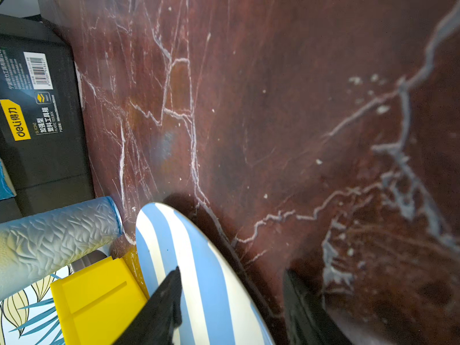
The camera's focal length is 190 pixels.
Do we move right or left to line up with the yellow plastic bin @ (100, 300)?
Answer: Hmm, left.
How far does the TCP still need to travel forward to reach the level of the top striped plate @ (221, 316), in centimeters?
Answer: That'd be 1.6 centimeters.
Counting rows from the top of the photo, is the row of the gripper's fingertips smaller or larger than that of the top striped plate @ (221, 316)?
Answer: The row number is smaller for the gripper's fingertips.
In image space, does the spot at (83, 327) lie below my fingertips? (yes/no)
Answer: Yes.
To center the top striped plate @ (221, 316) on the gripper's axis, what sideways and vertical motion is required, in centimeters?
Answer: Shift 0.5 centimeters to the left and 5.9 centimeters down.
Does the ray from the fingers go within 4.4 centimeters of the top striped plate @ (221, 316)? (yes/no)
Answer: No
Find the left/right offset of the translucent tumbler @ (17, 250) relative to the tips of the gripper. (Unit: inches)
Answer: Best guess: 9.4 inches to the left.
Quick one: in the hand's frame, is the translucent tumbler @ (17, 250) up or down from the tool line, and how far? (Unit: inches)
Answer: The gripper should go 3.5 inches down.
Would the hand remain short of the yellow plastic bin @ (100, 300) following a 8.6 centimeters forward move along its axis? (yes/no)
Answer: Yes
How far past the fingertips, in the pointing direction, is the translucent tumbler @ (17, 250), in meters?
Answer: 0.097 meters or so.
